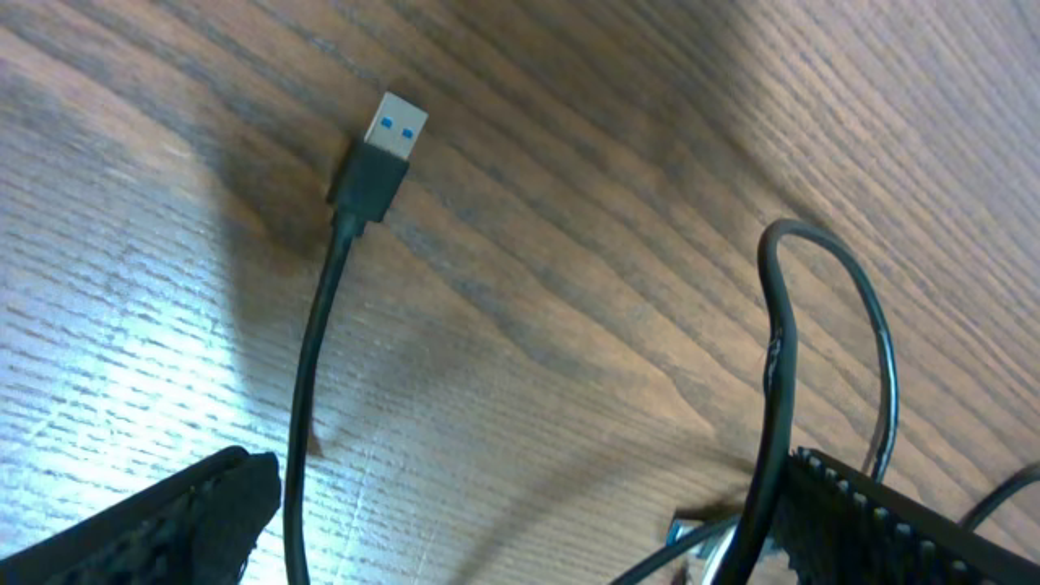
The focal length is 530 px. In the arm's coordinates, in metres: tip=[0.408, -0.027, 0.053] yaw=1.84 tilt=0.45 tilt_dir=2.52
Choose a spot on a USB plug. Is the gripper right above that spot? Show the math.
USB plug: at (374, 169)
Going straight down, the gripper lands at: (444, 372)
Error right in the image ~ -0.019 m
Error up in the image ~ 0.056 m
Image right, in the arm's axes = (cos(yaw), sin(yaw)) = (cos(1.84), sin(1.84)) = (-0.266, 0.964)
Image up, in the arm's axes = (-sin(yaw), cos(yaw)) = (-0.964, -0.266)
Move = error right * image right + error up * image up = -0.019 * (-0.266, 0.964) + 0.056 * (-0.964, -0.266) = (-0.049, -0.033) m
Goal = tip + move = (0.408, -0.027) + (-0.049, -0.033) = (0.359, -0.060) m
Distance to move = sqrt((-0.049)**2 + (-0.033)**2) = 0.059 m
Lined up (within 0.02 m)? 0.059 >= 0.02, so no
